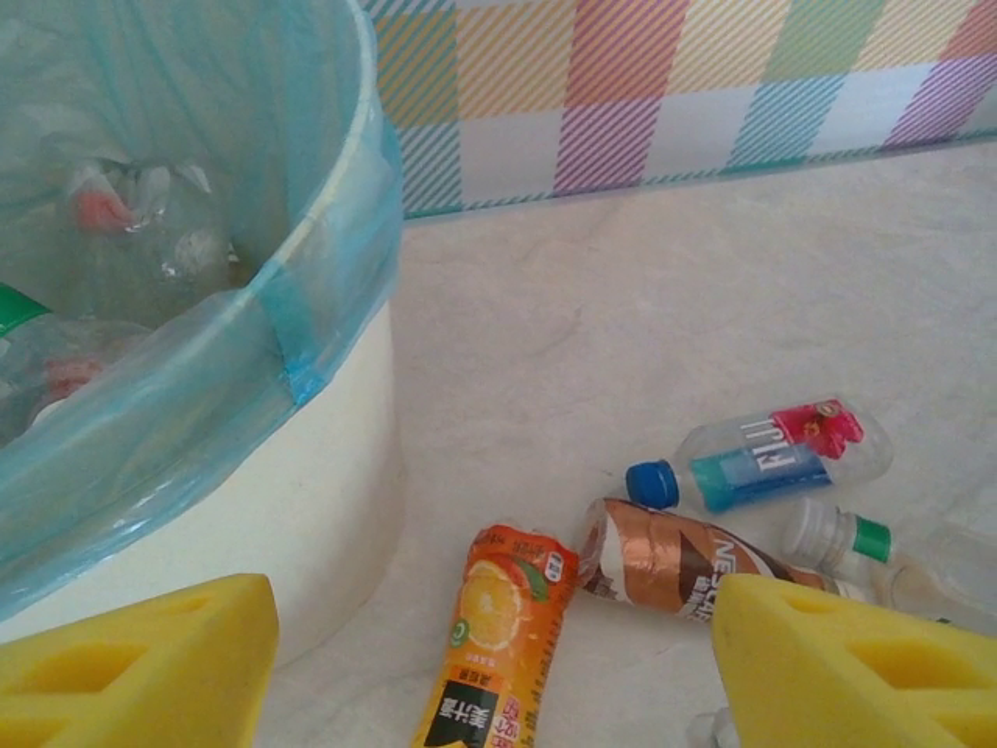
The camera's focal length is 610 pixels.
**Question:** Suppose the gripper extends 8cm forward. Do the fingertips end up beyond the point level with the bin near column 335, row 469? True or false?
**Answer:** False.

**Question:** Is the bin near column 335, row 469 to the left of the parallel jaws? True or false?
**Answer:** True.

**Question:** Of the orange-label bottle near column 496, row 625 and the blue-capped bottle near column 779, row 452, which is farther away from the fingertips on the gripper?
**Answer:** The blue-capped bottle.

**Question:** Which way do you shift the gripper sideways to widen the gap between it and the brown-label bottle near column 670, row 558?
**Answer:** Left.

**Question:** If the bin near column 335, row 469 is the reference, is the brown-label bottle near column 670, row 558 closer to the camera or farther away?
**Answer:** Farther.

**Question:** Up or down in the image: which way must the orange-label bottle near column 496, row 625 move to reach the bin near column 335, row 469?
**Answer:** Up.

